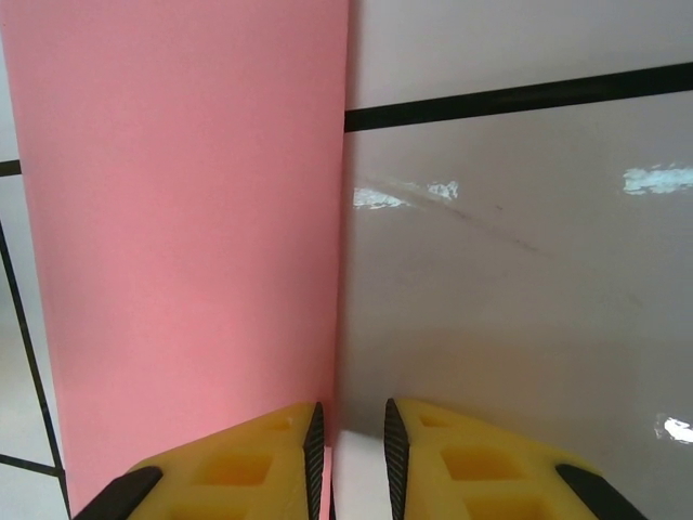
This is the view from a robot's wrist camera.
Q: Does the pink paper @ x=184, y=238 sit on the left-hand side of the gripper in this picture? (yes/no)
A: Yes.
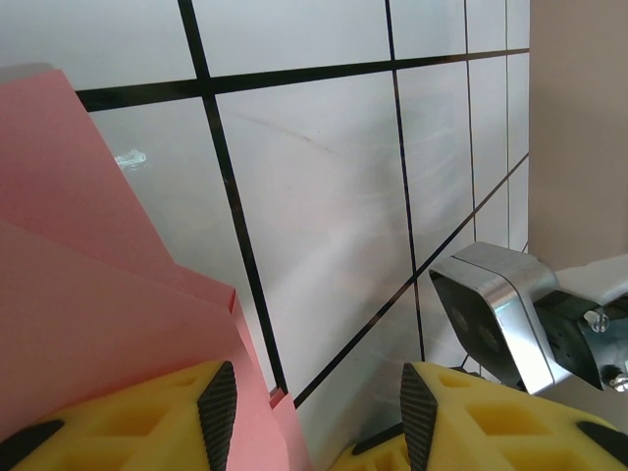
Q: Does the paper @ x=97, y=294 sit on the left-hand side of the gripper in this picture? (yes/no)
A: Yes.
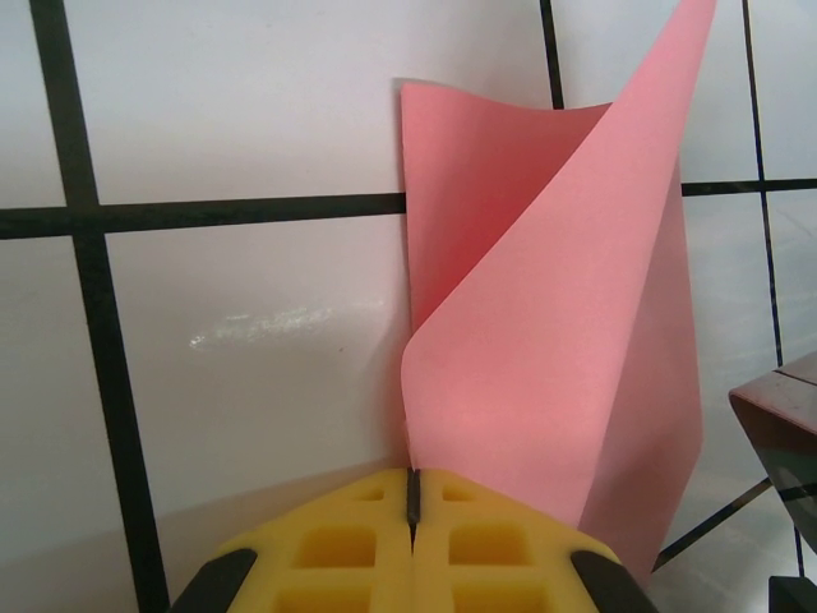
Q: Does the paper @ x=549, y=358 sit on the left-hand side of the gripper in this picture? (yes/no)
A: No.
